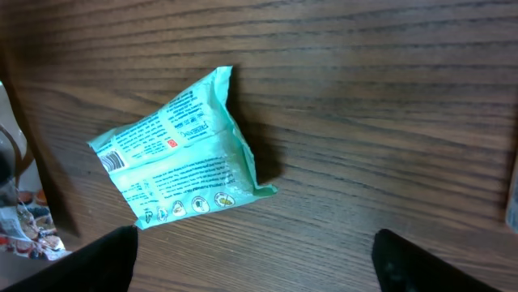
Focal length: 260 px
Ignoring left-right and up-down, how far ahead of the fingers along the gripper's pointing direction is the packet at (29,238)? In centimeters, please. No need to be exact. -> 11cm
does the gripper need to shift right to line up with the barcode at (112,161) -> No
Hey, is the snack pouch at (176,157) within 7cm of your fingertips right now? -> No
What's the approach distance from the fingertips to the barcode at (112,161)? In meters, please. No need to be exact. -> 0.09m
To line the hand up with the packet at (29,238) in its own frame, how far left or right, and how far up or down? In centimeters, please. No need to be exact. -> 21cm left and 11cm down
